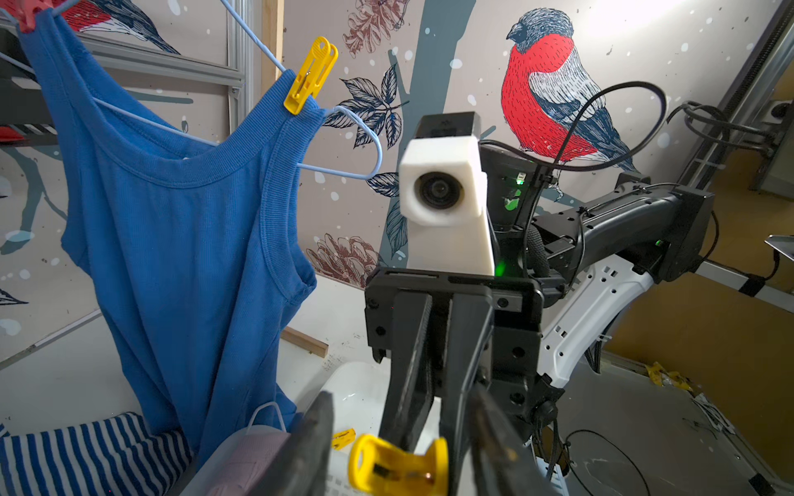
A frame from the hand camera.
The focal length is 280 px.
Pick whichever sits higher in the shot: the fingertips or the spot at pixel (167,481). The fingertips.
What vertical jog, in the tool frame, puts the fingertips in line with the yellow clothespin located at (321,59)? 0.108 metres up.
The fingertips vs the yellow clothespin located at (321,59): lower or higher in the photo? Lower.
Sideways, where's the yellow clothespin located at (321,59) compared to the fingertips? 0.055 metres left.
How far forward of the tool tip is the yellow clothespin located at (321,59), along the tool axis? Approx. 0.180 metres.
